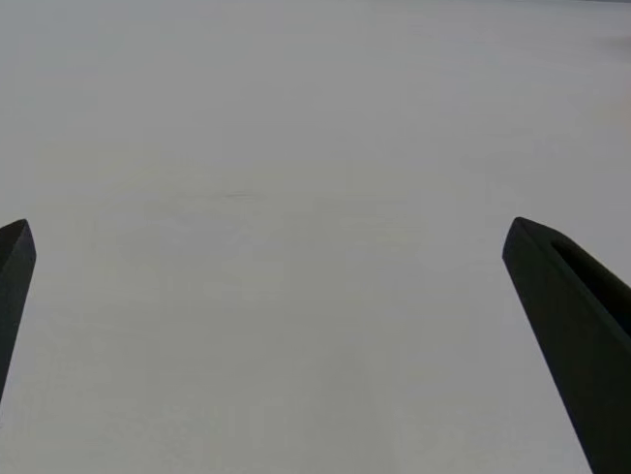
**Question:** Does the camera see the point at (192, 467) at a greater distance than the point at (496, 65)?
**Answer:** no

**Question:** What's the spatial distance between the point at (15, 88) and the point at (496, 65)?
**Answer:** 35.6 centimetres

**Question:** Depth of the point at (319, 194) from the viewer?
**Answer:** 33.8 centimetres

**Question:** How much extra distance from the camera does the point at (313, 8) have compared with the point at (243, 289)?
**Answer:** 29.8 centimetres

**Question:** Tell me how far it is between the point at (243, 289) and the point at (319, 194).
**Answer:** 8.7 centimetres

